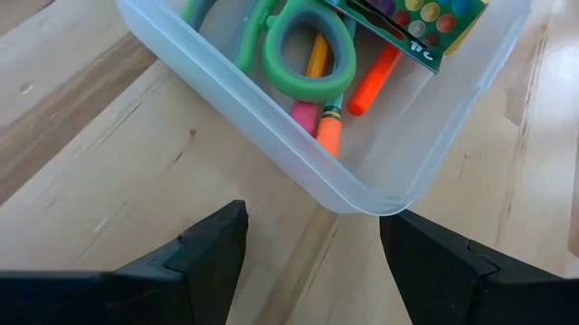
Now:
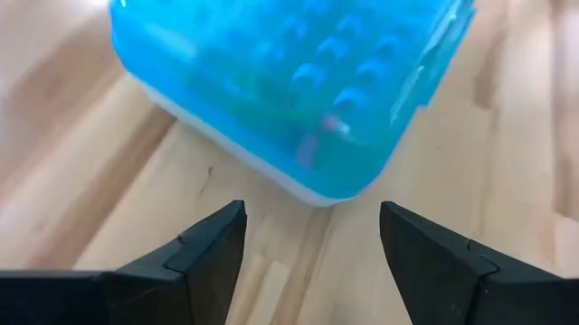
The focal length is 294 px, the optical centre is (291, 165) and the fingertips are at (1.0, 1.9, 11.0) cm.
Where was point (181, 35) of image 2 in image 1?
out of view
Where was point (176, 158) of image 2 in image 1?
[152, 107]
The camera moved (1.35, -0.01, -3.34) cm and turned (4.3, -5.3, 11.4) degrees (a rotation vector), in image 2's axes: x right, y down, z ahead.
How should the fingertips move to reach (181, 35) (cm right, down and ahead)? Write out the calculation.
Match in image 1: out of view, so can't triangulate
Depth ≈ 10.4 cm
Right of the camera = (x - centre x) * depth / focal length = (181 - 291) * 10.4 / 294 = -3.9 cm
Down from the camera = (y - centre y) * depth / focal length = (35 - 165) * 10.4 / 294 = -4.6 cm
Offset = (right, down, depth) - fingertips = (-3.9, -4.6, 10.4) - (1.0, 1.9, 11.0) = (-4.9, -6.5, -0.6) cm
Between the fingers? no
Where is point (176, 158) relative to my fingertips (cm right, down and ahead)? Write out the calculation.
Match in image 1: (152, 107)
Lens distortion: small
Corrected for the turn = (152, 107) rotated by (-4.3, 5.3, -11.4) degrees = (179, 156)
Disparity in x = 179 - 176 = 3 px, too small to triangulate
Depth ≈ 15.1 cm
Right of the camera = (x - centre x) * depth / focal length = (176 - 291) * 15.1 / 294 = -5.9 cm
Down from the camera = (y - centre y) * depth / focal length = (158 - 165) * 15.1 / 294 = -0.4 cm
Offset = (right, down, depth) - fingertips = (-5.9, -0.4, 15.1) - (1.0, 1.9, 11.0) = (-6.9, -2.3, 4.1) cm
Between the fingers? no
